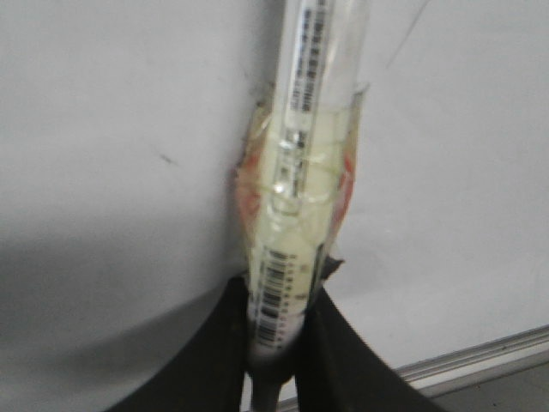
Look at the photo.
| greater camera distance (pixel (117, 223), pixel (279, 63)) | pixel (117, 223) |
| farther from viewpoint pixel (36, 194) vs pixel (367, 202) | pixel (367, 202) |
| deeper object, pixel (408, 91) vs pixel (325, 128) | pixel (408, 91) |
